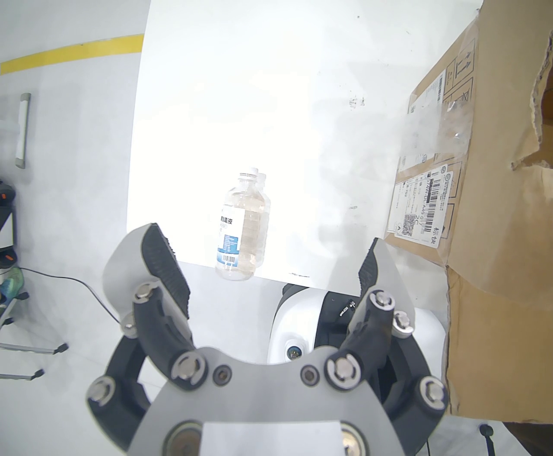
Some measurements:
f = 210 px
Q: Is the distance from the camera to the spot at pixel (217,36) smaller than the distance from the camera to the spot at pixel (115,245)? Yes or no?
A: yes
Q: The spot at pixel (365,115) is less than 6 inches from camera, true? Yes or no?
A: no
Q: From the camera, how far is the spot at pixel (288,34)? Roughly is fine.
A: That's 13 inches.
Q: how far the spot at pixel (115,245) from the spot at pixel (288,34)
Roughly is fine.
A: It's about 50 inches.
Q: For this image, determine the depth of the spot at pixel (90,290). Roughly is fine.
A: Somewhere near 47 inches.
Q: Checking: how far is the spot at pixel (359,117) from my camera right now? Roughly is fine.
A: I'd say 13 inches.
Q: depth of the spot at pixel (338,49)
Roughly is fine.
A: Depth: 13 inches.
